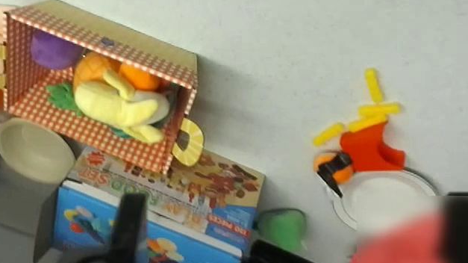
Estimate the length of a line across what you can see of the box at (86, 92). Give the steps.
Actual size ≈ 18.4 cm
Endpoints: (69, 136), (113, 23)
Size in pixels = √((113 - 69)² + (136 - 23)²) = 121 px
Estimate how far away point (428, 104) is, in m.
0.73
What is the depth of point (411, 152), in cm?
79.1
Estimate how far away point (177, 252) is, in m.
0.80
